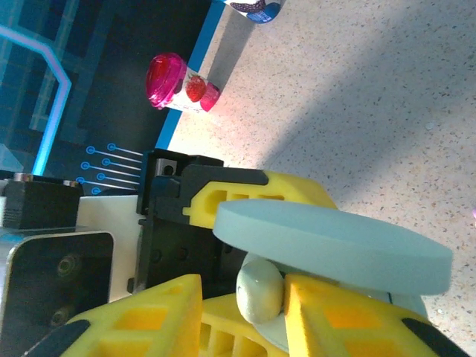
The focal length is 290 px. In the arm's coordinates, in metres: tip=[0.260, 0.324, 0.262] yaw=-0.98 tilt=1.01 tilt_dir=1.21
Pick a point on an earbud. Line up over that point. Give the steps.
Earbud: pixel (259, 289)
Going straight down, the gripper lands at: (244, 289)
Gap right in the picture ≈ 0.006 m
Gap up in the picture ≈ 0.000 m
Picture right, in the arm's axes = (cos(yaw), sin(yaw)) = (cos(-0.98), sin(-0.98)) = (0.557, -0.830)
Picture up, in the arm's axes = (-sin(yaw), cos(yaw)) = (0.830, 0.557)
Move = gap right · picture right + gap up · picture up = 0.006 · (0.557, -0.830) + 0.000 · (0.830, 0.557) = (0.003, -0.005) m
Goal = tip + move = (0.260, 0.324) + (0.003, -0.005) = (0.263, 0.319) m
Length of the move = √(0.003² + (-0.005)²) = 0.006 m
Lined up to begin with (within 0.02 m)? 0.006 < 0.02, so yes
